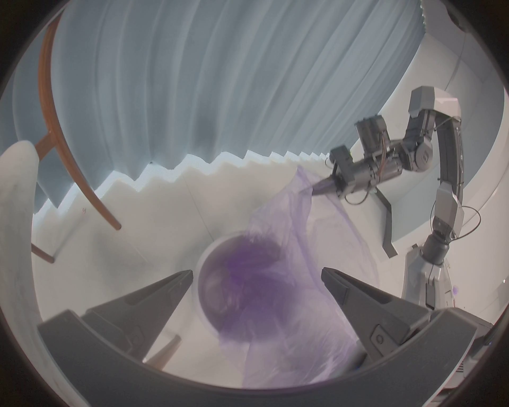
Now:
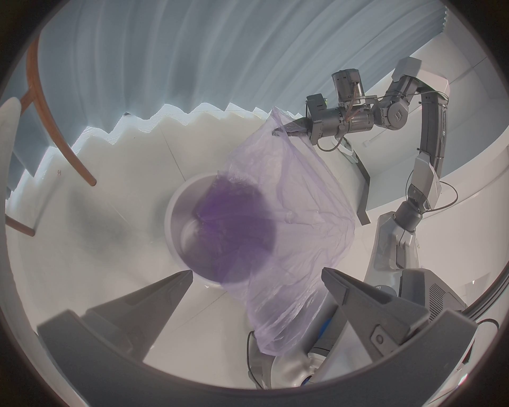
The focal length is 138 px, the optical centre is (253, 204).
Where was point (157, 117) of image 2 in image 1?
[181, 167]
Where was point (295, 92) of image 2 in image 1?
[308, 134]
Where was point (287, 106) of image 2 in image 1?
[301, 147]
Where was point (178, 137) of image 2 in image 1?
[201, 187]
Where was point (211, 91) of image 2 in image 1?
[229, 141]
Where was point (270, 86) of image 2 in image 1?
[284, 131]
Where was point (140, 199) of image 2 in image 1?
[164, 248]
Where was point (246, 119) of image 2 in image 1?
[264, 165]
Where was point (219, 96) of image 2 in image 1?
[238, 146]
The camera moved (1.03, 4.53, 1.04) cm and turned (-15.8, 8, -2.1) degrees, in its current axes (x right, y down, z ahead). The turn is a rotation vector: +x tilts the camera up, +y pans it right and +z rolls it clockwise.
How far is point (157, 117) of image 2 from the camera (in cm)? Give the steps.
Match in image 1: (181, 167)
Lens distortion: too large to triangulate
Depth by eye: about 52.0 cm
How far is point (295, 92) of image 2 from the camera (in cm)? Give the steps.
Match in image 1: (308, 134)
Lens distortion: too large to triangulate
Depth by eye: about 85.6 cm
